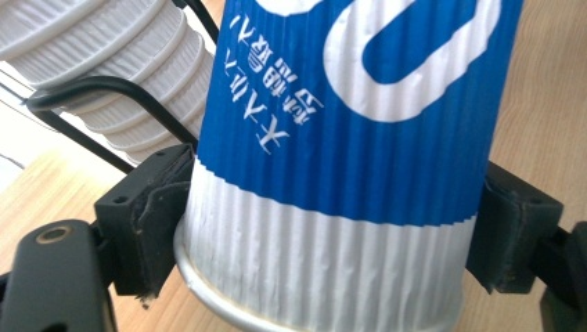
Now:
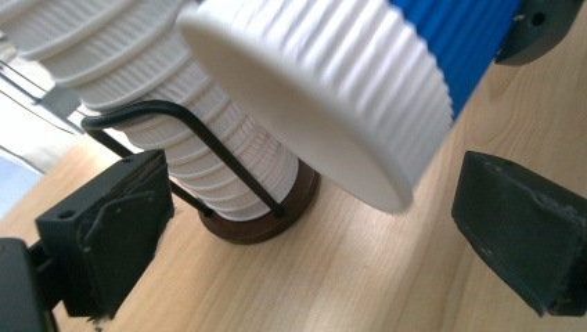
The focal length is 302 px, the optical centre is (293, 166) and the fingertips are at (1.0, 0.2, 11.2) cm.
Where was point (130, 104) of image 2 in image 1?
[75, 80]
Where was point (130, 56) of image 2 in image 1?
[69, 22]
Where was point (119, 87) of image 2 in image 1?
[61, 61]
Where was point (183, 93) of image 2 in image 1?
[135, 69]
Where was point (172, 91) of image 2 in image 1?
[122, 67]
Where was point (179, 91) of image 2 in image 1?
[130, 67]
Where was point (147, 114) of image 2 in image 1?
[95, 91]
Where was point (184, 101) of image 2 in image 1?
[137, 78]
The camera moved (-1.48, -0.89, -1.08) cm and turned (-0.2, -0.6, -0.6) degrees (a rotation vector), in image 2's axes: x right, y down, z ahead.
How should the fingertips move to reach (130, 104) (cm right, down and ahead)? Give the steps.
Match in image 1: (75, 80)
Lens distortion: small
Without the rotation = (75, 80) rotated by (0.2, 0.6, 0.6) degrees = (80, 77)
Parallax in x = 80 - 130 = -50 px
Pixels from centre = 80 - 293 = -213 px
Depth = (focal length × move right - pixels from centre × move ahead) / parallax = (302 × (-1.48) - (-213) × (-1.08)) / (-50) = (-446.96 - 230.04) / (-50) = -677 / (-50) = 13.5 cm
Right of the camera = (x - centre x) × depth / focal length = (130 - 293) × 13.5 / 302 = -7.3 cm
Down from the camera = (y - centre y) × depth / focal length = (104 - 166) × 13.5 / 302 = -2.8 cm
Offset = (right, down, depth) - fingertips = (-7.3, -2.8, 13.5) - (1.0, 0.2, 11.2) = (-8.3, -3.0, 2.3) cm
If I closed now, would that point be between the fingertips? no
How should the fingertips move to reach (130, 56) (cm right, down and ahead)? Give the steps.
Match in image 1: (69, 22)
Lens distortion: small
Without the rotation = (69, 22) rotated by (0.2, 0.6, 0.6) degrees = (75, 20)
Parallax in x = 75 - 130 = -55 px
Pixels from centre = 75 - 293 = -218 px
Depth = (focal length × move right - pixels from centre × move ahead) / parallax = (302 × (-1.48) - (-218) × (-1.08)) / (-55) = (-446.96 - 235.44) / (-55) = -682.4 / (-55) = 12.4 cm
Right of the camera = (x - centre x) × depth / focal length = (130 - 293) × 12.4 / 302 = -6.7 cm
Down from the camera = (y - centre y) × depth / focal length = (56 - 166) × 12.4 / 302 = -4.5 cm
Offset = (right, down, depth) - fingertips = (-6.7, -4.5, 12.4) - (1.0, 0.2, 11.2) = (-7.7, -4.7, 1.2) cm
If I closed now, would that point be between the fingertips? no
